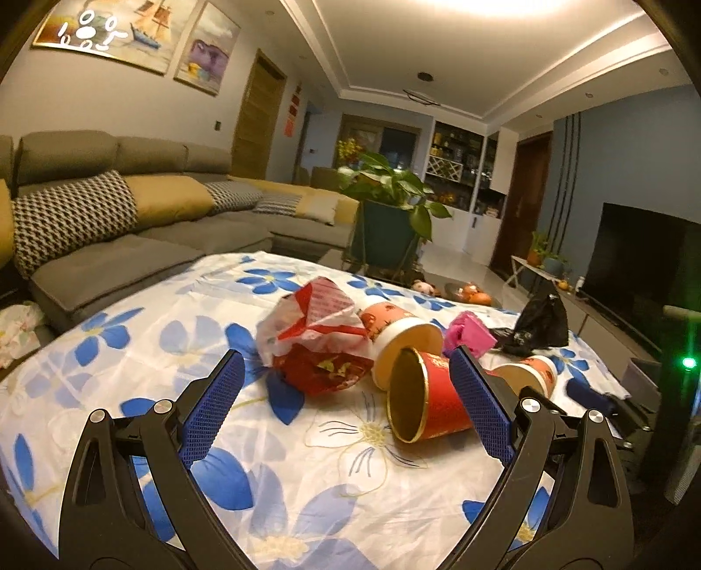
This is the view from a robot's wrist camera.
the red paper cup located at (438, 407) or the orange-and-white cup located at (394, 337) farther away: orange-and-white cup
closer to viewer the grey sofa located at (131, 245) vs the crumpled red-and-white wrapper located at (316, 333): crumpled red-and-white wrapper
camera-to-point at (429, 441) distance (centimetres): 18
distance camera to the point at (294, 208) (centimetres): 199
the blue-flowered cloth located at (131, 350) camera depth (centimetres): 16
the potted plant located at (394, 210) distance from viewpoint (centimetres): 58
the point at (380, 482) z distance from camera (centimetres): 14
